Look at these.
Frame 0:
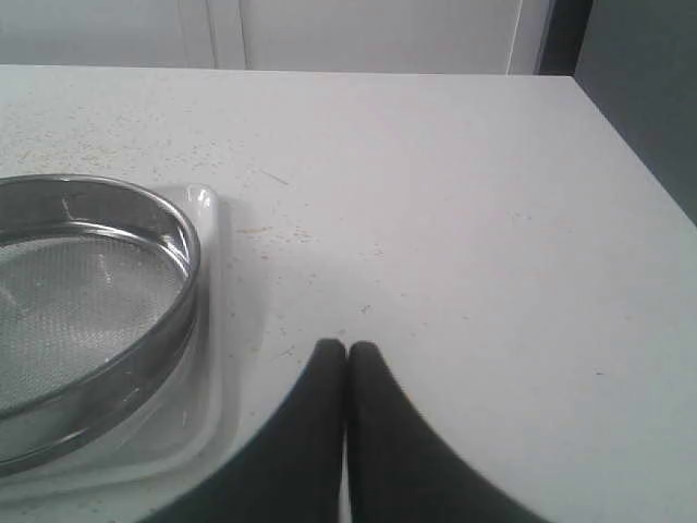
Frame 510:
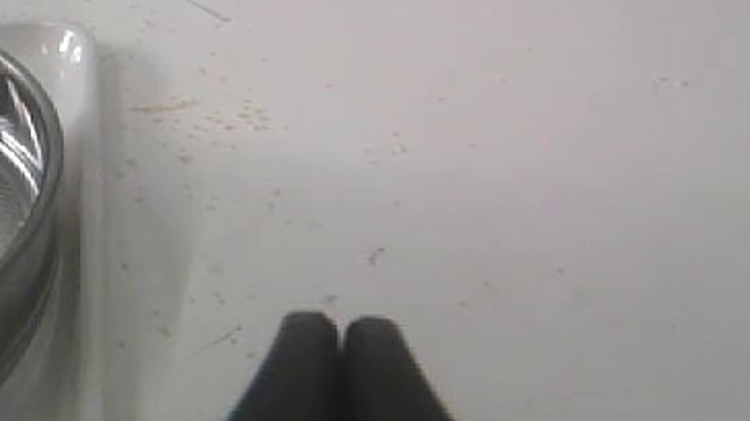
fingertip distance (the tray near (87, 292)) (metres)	0.237
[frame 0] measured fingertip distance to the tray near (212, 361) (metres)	0.220
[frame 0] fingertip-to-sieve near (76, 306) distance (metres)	0.290
